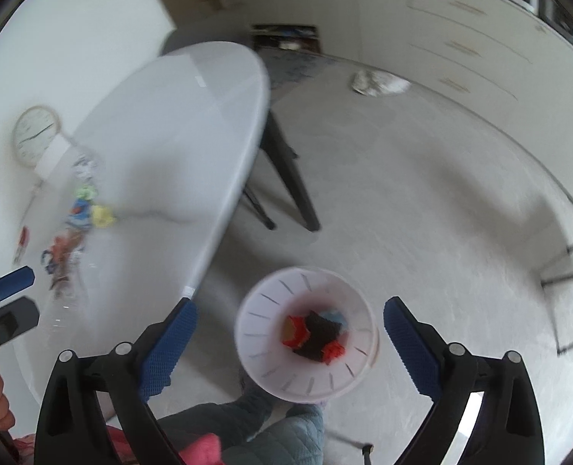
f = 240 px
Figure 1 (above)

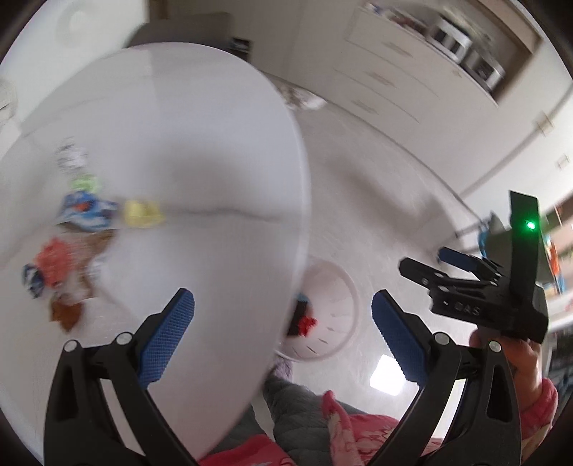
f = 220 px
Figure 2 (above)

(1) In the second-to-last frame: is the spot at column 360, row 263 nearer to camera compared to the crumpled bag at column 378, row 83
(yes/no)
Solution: yes
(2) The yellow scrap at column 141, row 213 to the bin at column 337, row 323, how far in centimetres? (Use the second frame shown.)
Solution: around 50.3 centimeters
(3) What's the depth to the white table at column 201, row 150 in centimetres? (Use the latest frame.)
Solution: around 30.1 centimeters
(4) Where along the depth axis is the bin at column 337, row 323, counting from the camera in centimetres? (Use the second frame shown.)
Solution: around 52.9 centimeters
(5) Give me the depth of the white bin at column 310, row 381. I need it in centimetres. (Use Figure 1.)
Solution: around 42.0 centimeters
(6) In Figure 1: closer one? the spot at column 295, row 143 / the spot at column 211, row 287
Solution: the spot at column 211, row 287
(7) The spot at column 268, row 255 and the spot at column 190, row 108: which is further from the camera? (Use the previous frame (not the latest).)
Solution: the spot at column 268, row 255
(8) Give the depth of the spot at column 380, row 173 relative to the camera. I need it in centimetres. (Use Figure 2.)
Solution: around 142.9 centimeters
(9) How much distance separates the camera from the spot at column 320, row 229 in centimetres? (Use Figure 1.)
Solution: around 102.0 centimeters
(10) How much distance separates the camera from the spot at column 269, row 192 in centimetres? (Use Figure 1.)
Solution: around 115.6 centimeters
